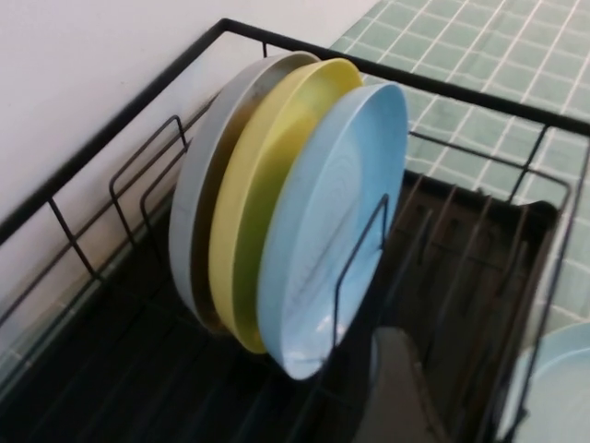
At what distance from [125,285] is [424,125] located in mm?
354

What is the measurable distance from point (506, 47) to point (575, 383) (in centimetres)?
47.3

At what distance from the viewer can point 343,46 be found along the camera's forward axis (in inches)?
28.60

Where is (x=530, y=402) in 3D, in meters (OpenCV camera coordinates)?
(0.155, 0.117, 0.376)

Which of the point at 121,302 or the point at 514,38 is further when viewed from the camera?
the point at 514,38

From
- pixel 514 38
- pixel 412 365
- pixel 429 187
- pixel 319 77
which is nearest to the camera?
pixel 412 365

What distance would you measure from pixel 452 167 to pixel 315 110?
248mm

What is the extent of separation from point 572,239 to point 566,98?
0.217 metres

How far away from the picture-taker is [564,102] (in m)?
0.629

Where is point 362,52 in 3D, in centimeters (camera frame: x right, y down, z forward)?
(8.3, -22.2, 71.5)

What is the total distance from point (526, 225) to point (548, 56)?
1.030 feet

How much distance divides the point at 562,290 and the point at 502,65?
1.096ft

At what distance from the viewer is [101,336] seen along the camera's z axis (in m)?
0.424

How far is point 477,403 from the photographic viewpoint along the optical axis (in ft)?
1.254

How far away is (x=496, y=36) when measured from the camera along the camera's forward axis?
0.728 m

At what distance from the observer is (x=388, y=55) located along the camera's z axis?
70.8 centimetres

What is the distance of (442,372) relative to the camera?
1.308 ft

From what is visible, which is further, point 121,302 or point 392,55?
point 392,55

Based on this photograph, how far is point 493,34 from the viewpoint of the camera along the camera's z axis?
732 millimetres

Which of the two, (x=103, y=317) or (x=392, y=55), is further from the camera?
(x=392, y=55)

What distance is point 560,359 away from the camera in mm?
387

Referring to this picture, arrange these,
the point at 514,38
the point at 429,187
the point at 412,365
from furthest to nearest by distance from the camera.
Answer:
the point at 514,38
the point at 429,187
the point at 412,365

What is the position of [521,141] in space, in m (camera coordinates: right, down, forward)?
(0.232, -0.089, 0.586)
